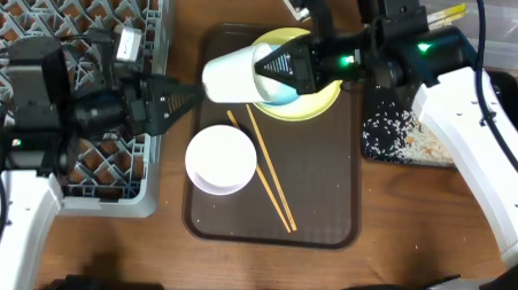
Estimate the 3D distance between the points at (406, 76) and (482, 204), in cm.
13.9
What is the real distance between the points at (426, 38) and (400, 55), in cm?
3.3
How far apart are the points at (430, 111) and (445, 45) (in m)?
0.07
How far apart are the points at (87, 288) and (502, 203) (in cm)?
50.5
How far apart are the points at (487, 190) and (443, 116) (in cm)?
7.6
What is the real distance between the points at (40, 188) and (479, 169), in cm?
40.7
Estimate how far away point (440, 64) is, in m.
0.51
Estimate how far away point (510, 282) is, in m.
0.42
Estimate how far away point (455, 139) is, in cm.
48.5
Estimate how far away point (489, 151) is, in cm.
45.6
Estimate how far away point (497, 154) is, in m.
0.45
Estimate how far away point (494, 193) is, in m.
0.45
